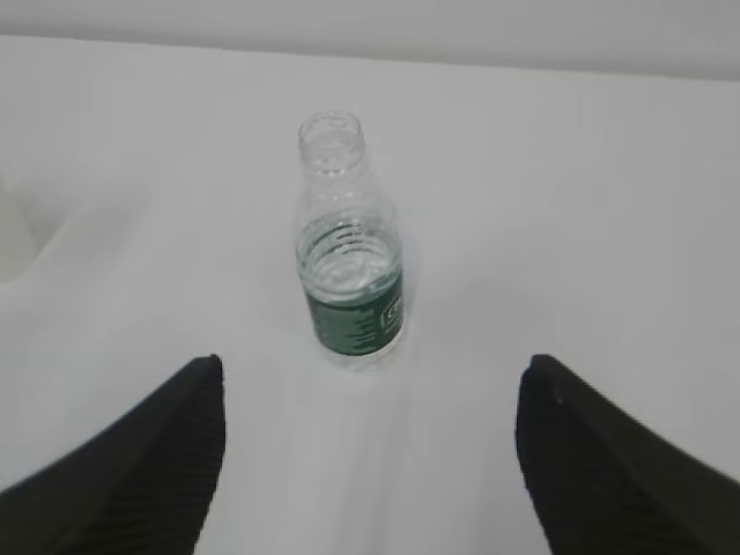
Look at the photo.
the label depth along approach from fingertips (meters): 0.18
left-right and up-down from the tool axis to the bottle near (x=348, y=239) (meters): left by 0.01 / down by 0.04
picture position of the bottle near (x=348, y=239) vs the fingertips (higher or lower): higher
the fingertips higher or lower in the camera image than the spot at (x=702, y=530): higher
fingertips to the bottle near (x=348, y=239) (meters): 0.18
